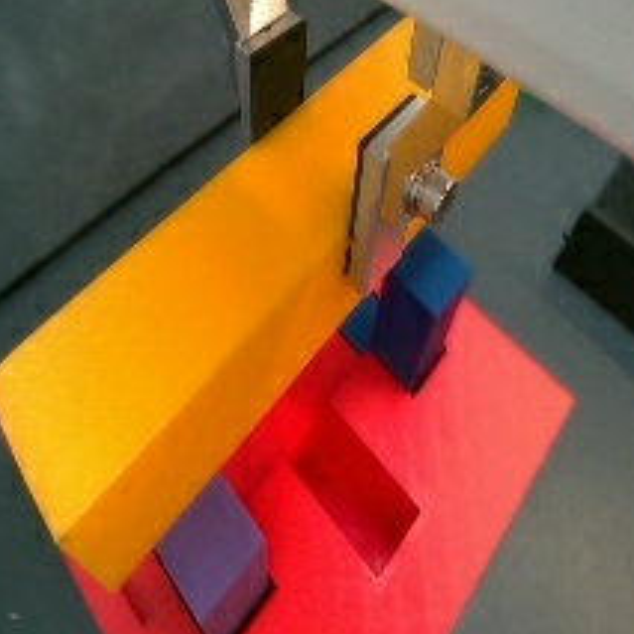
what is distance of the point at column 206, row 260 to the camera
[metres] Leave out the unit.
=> 0.118
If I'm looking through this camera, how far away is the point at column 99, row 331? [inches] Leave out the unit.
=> 4.2
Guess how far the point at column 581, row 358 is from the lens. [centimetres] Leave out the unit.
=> 34.0
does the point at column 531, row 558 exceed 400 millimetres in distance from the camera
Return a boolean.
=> False
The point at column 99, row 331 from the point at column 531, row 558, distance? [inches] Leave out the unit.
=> 10.4
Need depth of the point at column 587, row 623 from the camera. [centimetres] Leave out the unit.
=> 26.3
